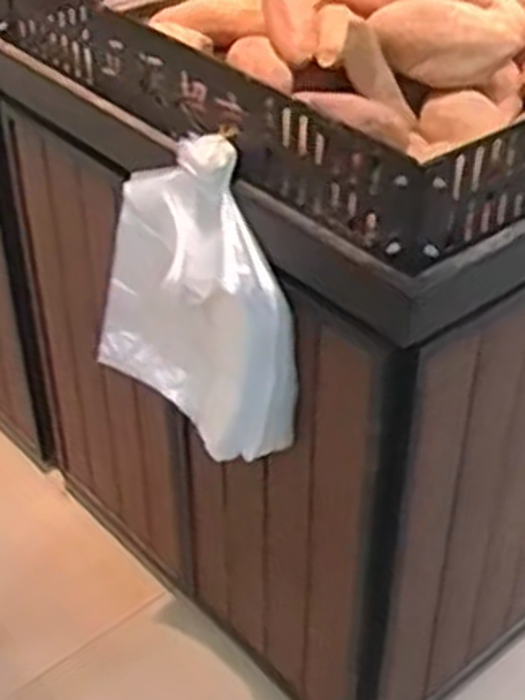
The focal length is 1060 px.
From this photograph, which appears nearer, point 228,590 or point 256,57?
point 256,57

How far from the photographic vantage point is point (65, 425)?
1911 mm

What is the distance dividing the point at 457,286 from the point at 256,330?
250 mm

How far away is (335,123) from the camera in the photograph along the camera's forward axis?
3.453ft

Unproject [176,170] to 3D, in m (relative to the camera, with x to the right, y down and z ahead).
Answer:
(-0.093, -0.197, 1.175)

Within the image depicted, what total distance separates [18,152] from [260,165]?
2.154 feet

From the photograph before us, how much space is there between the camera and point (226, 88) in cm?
111.8

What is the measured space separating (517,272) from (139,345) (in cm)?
46.8

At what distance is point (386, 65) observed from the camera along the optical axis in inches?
48.00

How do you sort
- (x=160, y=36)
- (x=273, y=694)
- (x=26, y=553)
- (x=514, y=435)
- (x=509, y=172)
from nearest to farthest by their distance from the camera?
(x=509, y=172), (x=160, y=36), (x=514, y=435), (x=273, y=694), (x=26, y=553)

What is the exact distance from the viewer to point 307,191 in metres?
1.095

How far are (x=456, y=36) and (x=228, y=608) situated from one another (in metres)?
0.918

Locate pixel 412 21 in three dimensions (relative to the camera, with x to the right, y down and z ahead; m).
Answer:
(0.167, -0.364, 1.175)

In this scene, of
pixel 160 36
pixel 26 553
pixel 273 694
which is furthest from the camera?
pixel 26 553

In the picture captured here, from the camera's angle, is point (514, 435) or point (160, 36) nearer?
point (160, 36)

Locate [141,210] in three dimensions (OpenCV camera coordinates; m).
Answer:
(-0.140, -0.161, 1.245)

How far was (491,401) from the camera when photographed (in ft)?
4.478

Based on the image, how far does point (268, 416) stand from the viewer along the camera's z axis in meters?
1.214

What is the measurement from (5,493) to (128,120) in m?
0.850

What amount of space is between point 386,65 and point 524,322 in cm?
34.8

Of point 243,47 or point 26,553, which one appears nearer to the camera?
point 243,47

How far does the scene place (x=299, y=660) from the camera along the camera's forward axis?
1552 mm

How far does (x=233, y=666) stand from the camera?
161.0 centimetres
